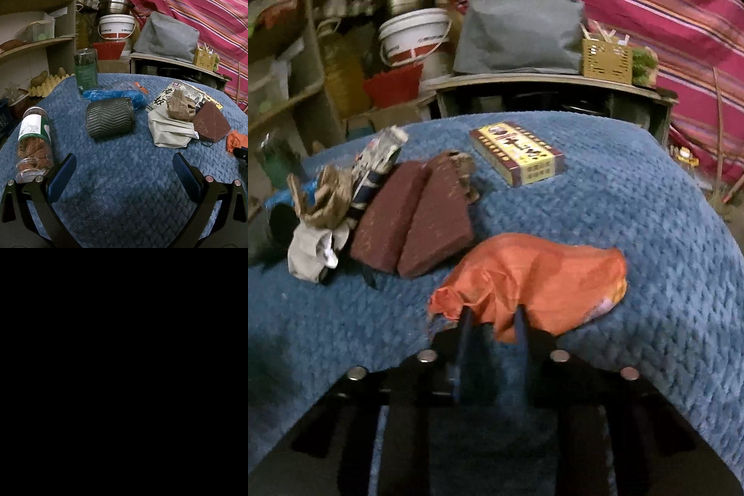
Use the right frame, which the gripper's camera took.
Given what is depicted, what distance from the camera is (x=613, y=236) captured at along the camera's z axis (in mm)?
152

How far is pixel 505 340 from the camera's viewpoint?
11.3 centimetres

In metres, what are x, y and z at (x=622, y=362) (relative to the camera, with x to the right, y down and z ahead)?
(0.064, 0.058, 0.096)

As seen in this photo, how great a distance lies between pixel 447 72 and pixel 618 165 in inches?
34.48

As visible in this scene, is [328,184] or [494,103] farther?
[494,103]

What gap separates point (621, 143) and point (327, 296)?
35.7 cm

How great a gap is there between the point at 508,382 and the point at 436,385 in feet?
0.154

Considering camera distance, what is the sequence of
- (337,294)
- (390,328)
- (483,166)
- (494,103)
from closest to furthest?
1. (390,328)
2. (337,294)
3. (483,166)
4. (494,103)

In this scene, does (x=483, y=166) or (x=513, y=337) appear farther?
(x=483, y=166)

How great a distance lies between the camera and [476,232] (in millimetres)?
173

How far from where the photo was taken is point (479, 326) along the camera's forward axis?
12.2 centimetres

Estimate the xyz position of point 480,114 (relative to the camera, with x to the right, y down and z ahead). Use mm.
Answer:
(-26, -224, 351)

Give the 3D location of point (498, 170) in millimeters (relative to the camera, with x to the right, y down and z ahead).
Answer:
(3, -78, 227)

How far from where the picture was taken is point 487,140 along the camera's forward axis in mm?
245

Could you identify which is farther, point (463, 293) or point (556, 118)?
point (556, 118)

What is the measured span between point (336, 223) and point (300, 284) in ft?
0.238

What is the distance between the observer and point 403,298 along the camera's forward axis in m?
0.140

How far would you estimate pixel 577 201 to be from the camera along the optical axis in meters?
0.184

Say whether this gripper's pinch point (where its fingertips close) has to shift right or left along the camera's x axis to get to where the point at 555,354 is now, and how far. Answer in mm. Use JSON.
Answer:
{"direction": "right", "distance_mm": 23}

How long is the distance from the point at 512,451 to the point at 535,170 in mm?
210

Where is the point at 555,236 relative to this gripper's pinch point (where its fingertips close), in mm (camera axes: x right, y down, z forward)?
(43, -46, 31)

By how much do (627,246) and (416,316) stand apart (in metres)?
0.145

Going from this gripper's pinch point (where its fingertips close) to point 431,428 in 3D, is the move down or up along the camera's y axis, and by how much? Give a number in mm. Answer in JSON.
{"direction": "down", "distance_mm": 47}

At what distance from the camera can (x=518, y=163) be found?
202mm

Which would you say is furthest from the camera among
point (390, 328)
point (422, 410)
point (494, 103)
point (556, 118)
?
point (494, 103)

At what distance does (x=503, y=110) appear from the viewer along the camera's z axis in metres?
0.728

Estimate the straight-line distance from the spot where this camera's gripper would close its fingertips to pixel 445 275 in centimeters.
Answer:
4.2
